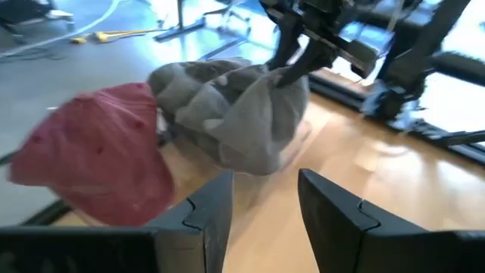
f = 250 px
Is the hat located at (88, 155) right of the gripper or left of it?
Should be left.

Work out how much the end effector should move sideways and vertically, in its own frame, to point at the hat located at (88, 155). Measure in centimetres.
Move the gripper 19.9 centimetres to the left and 6.3 centimetres down.

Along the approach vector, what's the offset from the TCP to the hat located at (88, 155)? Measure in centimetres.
About 17.2 centimetres, forward only.

